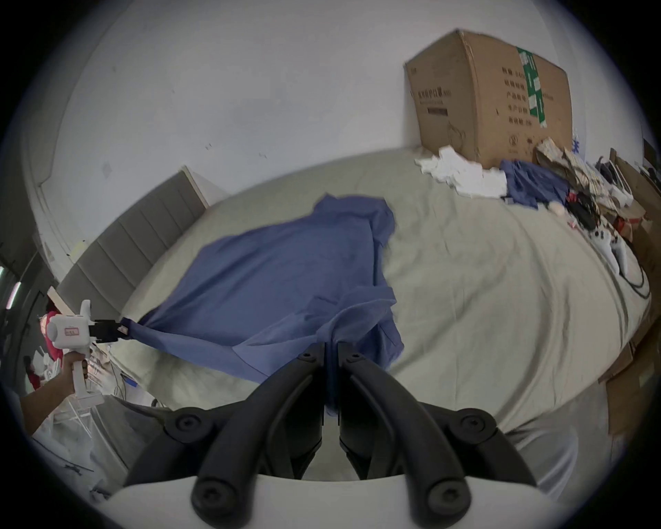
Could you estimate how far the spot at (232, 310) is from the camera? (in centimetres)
34.7

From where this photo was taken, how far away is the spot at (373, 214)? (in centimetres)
42.0

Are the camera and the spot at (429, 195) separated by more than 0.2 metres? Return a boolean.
true

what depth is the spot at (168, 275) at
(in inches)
23.7

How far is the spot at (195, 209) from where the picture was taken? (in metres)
1.136

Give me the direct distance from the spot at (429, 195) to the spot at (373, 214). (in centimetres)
18.5

